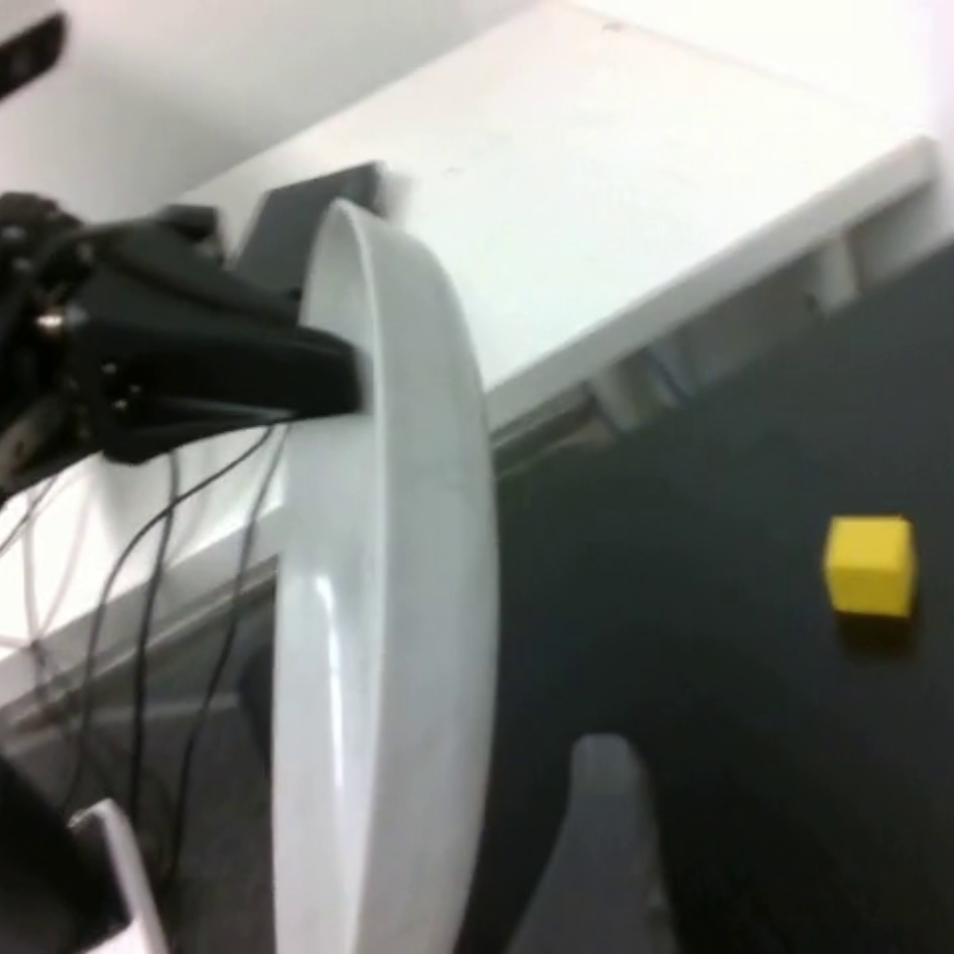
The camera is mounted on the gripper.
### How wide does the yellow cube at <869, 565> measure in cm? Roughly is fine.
4 centimeters.

